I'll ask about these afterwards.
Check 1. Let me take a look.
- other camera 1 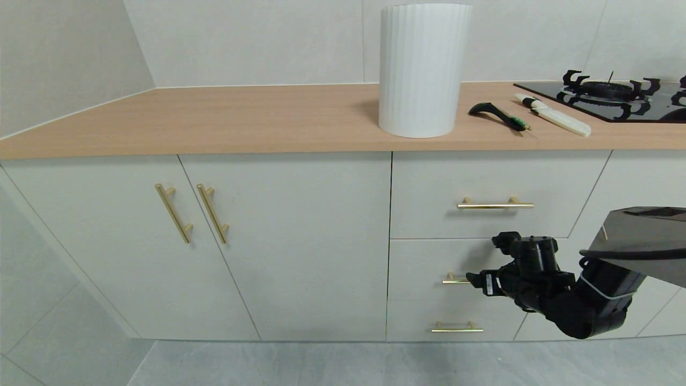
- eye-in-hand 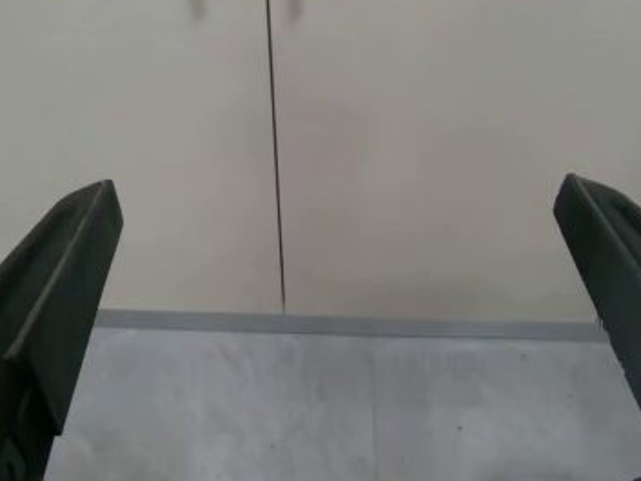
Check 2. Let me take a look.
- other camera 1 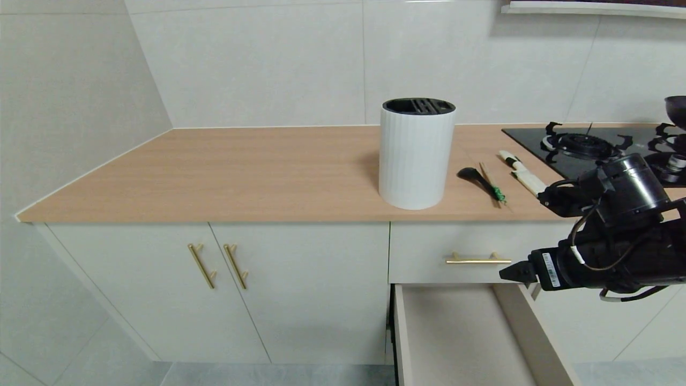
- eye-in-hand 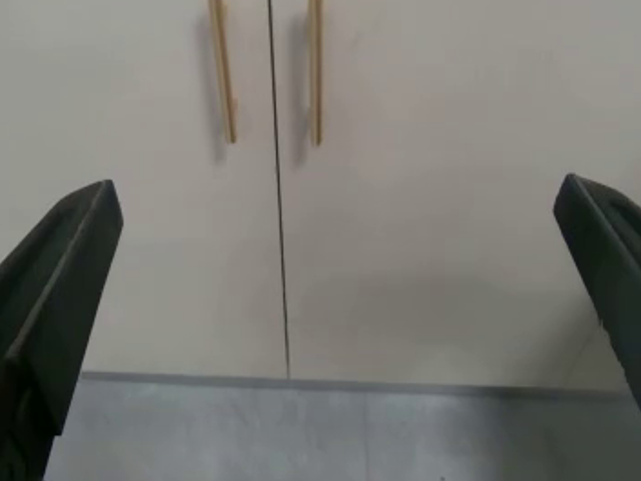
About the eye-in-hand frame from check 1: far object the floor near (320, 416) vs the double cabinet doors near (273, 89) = The floor
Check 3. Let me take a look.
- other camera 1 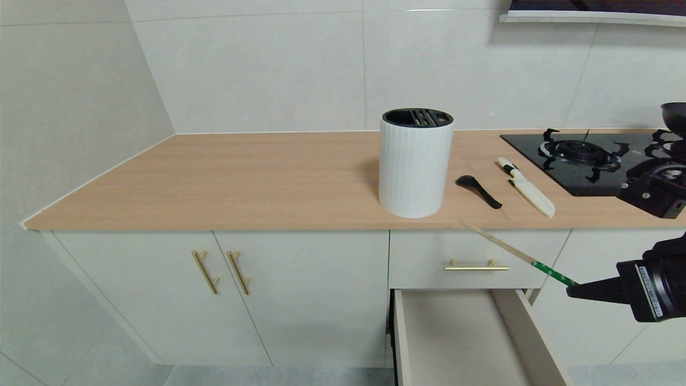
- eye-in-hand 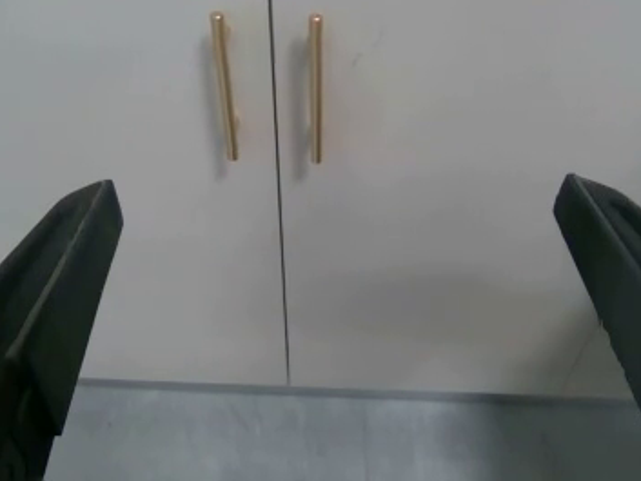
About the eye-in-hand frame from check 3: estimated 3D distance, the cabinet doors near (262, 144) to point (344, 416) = 54.8 centimeters
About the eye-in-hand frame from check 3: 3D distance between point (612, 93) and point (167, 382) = 77.6 centimeters
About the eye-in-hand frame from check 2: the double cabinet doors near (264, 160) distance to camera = 58.9 centimeters
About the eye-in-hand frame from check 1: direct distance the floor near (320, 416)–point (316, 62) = 46.9 centimeters
